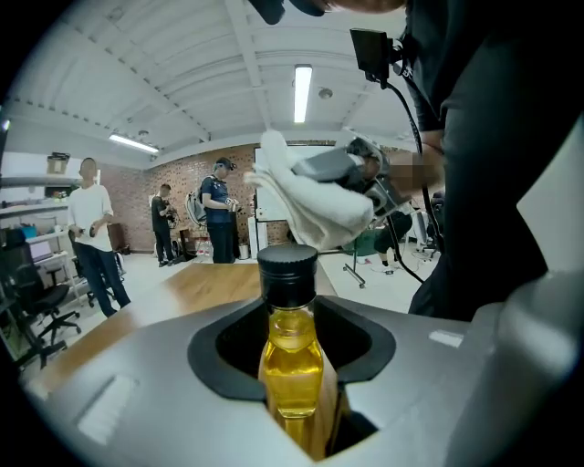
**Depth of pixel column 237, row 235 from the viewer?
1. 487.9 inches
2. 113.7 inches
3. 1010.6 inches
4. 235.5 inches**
2. 113.7 inches

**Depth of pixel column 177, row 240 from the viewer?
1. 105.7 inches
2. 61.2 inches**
1. 105.7 inches

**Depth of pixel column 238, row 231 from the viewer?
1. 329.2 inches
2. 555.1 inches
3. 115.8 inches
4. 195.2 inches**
3. 115.8 inches

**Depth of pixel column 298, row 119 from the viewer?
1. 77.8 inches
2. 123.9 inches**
1. 77.8 inches

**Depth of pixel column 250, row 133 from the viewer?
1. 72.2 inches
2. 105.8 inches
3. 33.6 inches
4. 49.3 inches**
2. 105.8 inches

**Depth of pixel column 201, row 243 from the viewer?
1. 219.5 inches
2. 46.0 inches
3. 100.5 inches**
3. 100.5 inches

